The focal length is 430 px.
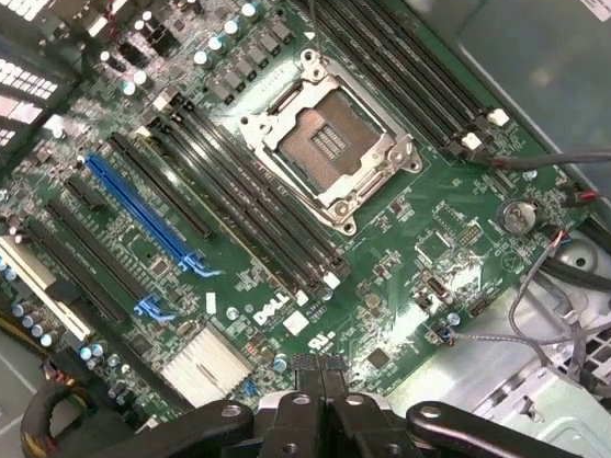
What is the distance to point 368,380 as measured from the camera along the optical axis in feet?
0.925

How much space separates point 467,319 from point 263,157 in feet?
0.545

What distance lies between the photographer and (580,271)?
0.926ft

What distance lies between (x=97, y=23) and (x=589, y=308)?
1.205 feet

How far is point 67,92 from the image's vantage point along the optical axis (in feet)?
0.910

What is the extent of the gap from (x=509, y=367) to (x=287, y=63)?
0.247 m

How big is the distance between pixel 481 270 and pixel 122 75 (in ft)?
0.863

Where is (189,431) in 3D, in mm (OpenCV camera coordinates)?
(-25, 43, 90)

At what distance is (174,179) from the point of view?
0.916 ft

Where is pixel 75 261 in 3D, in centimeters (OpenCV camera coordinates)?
(-15.5, 2.2, 28.4)

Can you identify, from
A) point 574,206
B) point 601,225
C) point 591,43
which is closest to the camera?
point 591,43

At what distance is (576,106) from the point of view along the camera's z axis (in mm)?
220

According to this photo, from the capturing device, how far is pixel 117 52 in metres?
0.275

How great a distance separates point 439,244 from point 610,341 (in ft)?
0.390

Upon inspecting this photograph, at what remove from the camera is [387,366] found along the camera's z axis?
28.1cm

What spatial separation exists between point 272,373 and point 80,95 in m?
0.223

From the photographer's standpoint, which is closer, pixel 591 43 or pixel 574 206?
pixel 591 43

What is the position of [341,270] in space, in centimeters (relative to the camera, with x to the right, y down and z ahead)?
(2.1, 2.5, 25.9)

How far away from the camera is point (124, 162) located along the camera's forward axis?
0.281 m

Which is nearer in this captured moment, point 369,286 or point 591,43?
point 591,43

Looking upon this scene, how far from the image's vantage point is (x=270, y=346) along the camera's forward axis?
0.929 ft

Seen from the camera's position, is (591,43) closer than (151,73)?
Yes

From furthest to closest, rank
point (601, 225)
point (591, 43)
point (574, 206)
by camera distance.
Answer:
point (601, 225)
point (574, 206)
point (591, 43)
